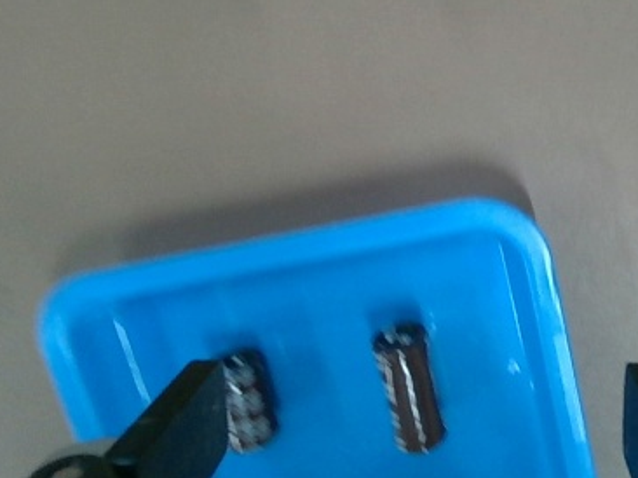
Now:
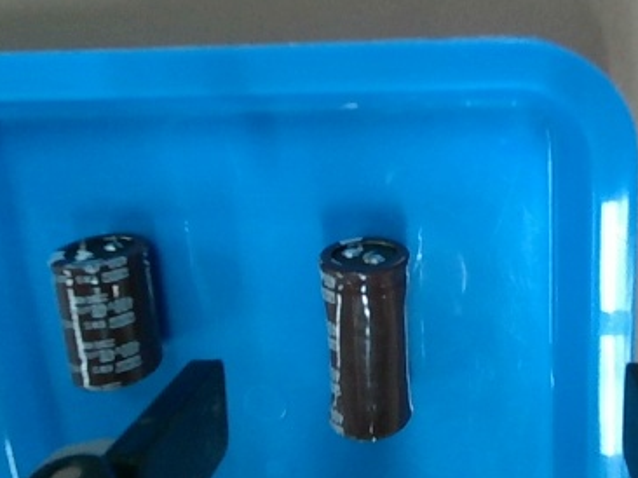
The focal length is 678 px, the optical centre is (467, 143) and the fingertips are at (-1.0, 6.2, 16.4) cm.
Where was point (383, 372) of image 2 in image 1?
[422, 407]
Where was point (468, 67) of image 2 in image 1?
[439, 221]
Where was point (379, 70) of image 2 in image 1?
[386, 233]
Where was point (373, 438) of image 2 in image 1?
[426, 452]
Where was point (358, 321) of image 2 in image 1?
[402, 380]
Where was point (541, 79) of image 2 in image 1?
[484, 220]
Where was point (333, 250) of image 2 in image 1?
[377, 336]
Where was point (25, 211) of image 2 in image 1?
[175, 348]
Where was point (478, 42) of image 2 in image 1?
[441, 206]
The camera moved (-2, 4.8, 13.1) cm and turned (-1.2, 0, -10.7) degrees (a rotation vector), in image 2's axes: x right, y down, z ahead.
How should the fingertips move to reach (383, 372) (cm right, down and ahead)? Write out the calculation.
Match in image 1: (422, 407)
Lens distortion: small
Corrected for the turn = (422, 407) rotated by (1.2, 0, 10.7) degrees = (376, 378)
Disparity in x = 376 - 383 = -7 px, too small to triangulate
Estimated depth ≈ 21.3 cm
Right of the camera = (x - centre x) * depth / focal length = (383 - 467) * 21.3 / 678 = -2.6 cm
Down from the camera = (y - centre y) * depth / focal length = (372 - 143) * 21.3 / 678 = 7.2 cm
From the fingertips = (right, down, depth) - fingertips = (-2.6, 7.2, 21.3) - (-1.0, 6.2, 16.4) = (-1.6, 1.0, 4.9) cm
Would closing now pinch that exact spot? no
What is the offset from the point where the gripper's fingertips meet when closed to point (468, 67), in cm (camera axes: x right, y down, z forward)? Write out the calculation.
Match in image 1: (439, 221)
Lens distortion: small
Corrected for the turn = (439, 221) rotated by (1.2, 0, 10.7) degrees = (426, 200)
Disparity in y = 200 - 67 = 133 px
Pixels from centre = 200 - 143 = 57 px
Depth = (focal length * move down - pixels from centre * move ahead) / disparity = (678 * 4.8 - 57 * 13.1) / 133 = (3254.4 - 746.7) / 133 = 2507.7 / 133 = 18.9 cm
Right of the camera = (x - centre x) * depth / focal length = (468 - 467) * 18.9 / 678 = 0.0 cm
Down from the camera = (y - centre y) * depth / focal length = (67 - 143) * 18.9 / 678 = -2.1 cm
From the fingertips = (right, down, depth) - fingertips = (0.0, -2.1, 18.9) - (-1.0, 6.2, 16.4) = (1.0, -8.3, 2.5) cm
Would closing now pinch that exact spot? no
